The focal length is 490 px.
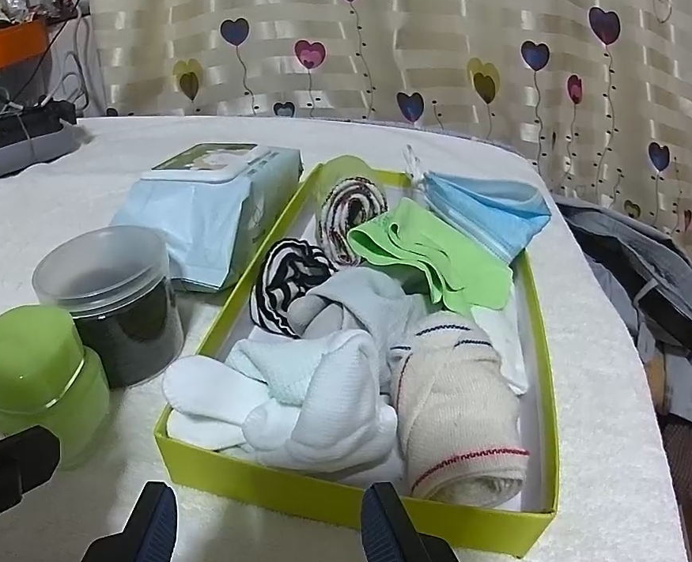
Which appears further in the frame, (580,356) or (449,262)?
(580,356)

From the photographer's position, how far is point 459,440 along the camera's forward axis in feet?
0.51

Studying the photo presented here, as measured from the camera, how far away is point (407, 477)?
0.17 metres

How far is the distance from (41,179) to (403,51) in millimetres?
532

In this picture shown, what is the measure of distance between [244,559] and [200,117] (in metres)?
0.59

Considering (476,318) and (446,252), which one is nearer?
(476,318)

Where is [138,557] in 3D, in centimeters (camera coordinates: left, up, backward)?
(3.8, -5.2, -7.5)

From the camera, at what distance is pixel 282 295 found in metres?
0.24

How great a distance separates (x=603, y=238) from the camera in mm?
634

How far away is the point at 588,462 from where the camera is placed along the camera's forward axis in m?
0.20

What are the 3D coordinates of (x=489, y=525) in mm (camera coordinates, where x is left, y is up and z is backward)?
(-53, -82, -150)

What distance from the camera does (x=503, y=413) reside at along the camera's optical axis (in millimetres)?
162

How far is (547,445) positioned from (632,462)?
7.4cm

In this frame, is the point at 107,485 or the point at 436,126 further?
the point at 436,126

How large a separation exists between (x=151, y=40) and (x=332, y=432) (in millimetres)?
758

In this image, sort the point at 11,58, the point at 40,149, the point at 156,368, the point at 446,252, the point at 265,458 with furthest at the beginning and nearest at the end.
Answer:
the point at 11,58 → the point at 40,149 → the point at 446,252 → the point at 156,368 → the point at 265,458

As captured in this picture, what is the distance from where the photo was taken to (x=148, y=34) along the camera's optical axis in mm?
672

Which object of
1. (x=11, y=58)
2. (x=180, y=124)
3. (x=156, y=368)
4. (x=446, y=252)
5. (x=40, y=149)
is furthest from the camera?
(x=11, y=58)

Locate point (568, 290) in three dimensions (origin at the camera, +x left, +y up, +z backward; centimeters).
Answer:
(-16.0, -0.1, -32.5)

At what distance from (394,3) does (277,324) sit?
2.007 ft

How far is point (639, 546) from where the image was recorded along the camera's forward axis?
0.541 feet

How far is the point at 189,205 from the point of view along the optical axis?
266 millimetres
